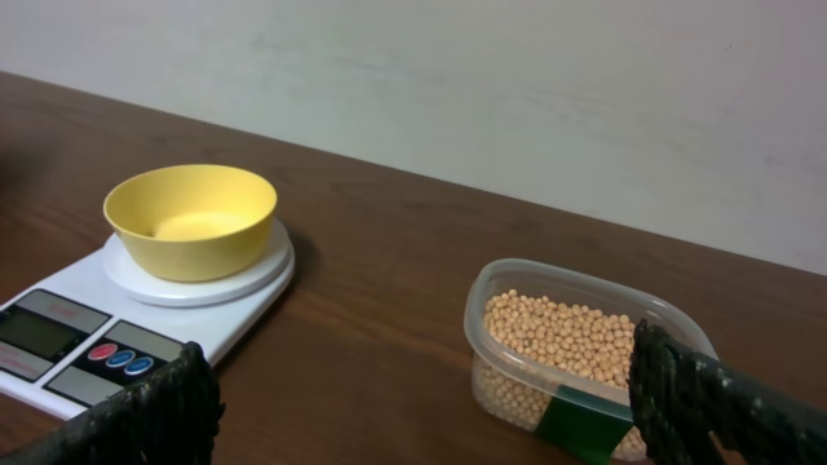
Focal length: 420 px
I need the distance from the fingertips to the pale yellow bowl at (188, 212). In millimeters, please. 333 mm
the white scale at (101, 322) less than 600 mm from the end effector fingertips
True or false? true
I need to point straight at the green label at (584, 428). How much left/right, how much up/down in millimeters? right: 101 mm and down: 133 mm
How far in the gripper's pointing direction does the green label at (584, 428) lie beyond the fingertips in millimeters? 100 mm
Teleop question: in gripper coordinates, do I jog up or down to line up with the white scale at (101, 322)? down
